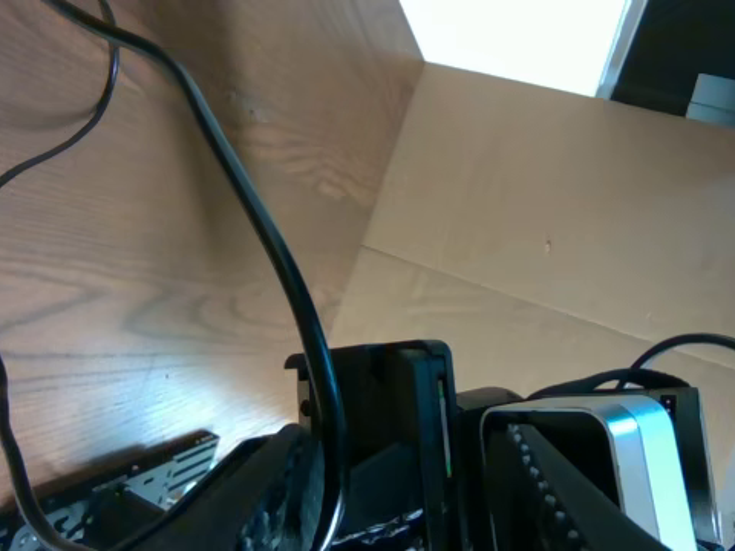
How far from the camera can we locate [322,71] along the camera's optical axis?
2.267 feet

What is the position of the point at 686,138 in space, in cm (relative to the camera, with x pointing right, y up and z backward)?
(58.0, 24.9, -85.1)

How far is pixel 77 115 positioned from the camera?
397 millimetres

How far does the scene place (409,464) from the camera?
0.133m

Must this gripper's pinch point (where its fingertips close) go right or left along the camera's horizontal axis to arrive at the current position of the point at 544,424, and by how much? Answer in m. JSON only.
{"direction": "right", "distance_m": 0.036}

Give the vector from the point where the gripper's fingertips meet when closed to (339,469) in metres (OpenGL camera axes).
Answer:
(-0.014, -0.013, -0.026)

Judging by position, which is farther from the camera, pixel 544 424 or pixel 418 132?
pixel 418 132

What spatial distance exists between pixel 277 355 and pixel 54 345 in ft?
1.449

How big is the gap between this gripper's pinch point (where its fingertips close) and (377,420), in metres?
0.053

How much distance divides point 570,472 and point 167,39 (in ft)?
1.593

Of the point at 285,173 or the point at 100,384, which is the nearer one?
the point at 100,384

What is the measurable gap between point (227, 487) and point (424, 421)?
81mm

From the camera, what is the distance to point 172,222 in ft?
1.739

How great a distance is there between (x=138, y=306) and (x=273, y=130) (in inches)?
10.44

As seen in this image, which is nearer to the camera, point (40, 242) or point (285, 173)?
point (40, 242)

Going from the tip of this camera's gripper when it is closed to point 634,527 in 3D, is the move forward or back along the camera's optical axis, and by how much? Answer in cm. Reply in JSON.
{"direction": "back", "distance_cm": 3.8}

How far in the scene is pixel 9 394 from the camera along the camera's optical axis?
42.7 cm

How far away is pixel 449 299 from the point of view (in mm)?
990

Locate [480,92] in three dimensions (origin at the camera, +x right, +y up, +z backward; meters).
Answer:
(0.229, 0.370, -0.989)

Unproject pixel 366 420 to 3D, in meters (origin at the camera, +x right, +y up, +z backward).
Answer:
(0.000, -0.043, -0.150)

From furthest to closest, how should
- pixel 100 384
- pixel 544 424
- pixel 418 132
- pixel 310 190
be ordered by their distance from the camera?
pixel 418 132 → pixel 310 190 → pixel 100 384 → pixel 544 424

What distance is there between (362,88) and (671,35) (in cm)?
49.2

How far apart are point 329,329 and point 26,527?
2.100 feet

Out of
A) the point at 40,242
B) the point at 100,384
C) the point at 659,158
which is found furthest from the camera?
the point at 659,158

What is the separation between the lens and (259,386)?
2.765ft

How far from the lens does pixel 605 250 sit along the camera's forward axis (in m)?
0.892

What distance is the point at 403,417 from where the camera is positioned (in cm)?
14.2
